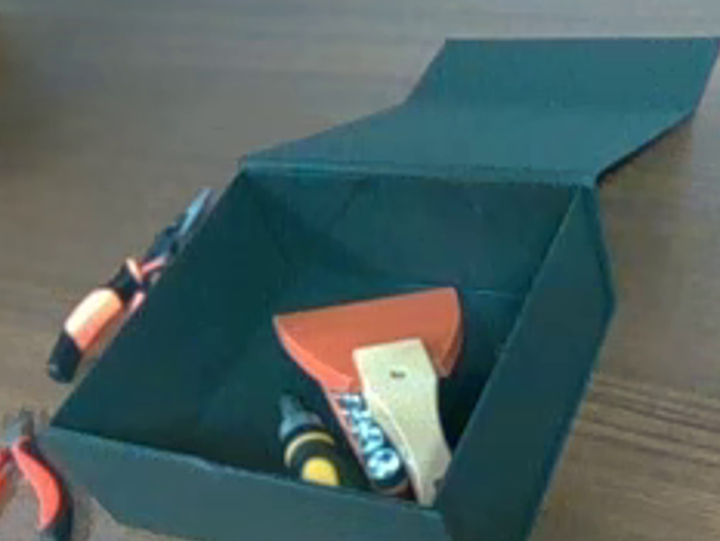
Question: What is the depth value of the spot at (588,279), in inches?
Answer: 18.2 inches

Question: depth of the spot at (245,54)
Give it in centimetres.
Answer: 83.6 centimetres

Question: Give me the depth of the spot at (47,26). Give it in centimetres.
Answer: 100.5 centimetres

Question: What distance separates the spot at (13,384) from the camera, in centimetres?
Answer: 62.0 centimetres

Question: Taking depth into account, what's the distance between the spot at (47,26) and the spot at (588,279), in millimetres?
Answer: 712 millimetres

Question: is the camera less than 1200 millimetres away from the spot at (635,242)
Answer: yes

